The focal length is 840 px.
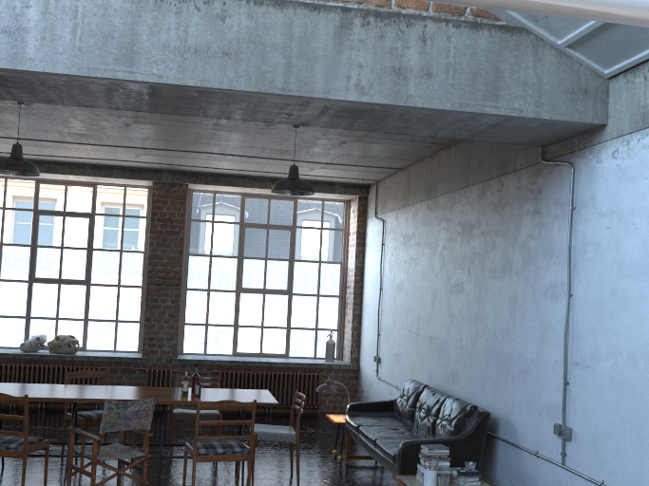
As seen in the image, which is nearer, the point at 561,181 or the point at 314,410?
the point at 561,181

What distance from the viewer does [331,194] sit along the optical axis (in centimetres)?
1433

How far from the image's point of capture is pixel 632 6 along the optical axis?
2.82 meters

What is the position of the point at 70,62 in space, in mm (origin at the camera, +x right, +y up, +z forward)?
(-1679, 1199, 5626)

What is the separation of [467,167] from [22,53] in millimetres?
5243

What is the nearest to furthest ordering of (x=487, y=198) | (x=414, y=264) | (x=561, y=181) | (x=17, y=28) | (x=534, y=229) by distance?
(x=17, y=28) < (x=561, y=181) < (x=534, y=229) < (x=487, y=198) < (x=414, y=264)

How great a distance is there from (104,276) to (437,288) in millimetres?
6656

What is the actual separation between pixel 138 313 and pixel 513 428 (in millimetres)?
8463

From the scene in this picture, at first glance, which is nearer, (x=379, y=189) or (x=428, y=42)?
(x=428, y=42)

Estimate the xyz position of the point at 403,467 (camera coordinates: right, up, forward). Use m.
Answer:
(0.72, -2.06, 7.70)

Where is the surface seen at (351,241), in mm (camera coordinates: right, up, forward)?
(472, 25, 14867)

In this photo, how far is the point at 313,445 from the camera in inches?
441

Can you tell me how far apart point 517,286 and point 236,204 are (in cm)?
794

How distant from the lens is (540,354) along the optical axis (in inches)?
283

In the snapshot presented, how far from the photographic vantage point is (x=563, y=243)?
22.5 feet

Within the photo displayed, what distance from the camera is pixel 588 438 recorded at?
6.26m

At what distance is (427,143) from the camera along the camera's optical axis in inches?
399

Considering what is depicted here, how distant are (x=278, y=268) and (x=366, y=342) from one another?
7.23 feet

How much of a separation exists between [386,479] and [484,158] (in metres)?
3.70

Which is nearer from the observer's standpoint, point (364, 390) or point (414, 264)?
point (414, 264)

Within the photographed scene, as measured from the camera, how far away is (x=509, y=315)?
791 centimetres

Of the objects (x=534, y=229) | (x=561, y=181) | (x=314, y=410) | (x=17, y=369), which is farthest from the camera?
(x=314, y=410)

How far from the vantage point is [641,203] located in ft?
18.8
